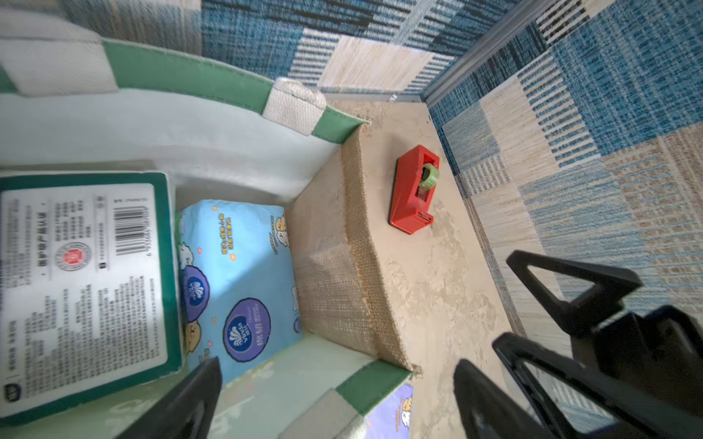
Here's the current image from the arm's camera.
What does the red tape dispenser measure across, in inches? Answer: 3.0
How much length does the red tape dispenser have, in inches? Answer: 6.6
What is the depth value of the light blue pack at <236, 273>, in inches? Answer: 8.2
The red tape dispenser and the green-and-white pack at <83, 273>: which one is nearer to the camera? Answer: green-and-white pack
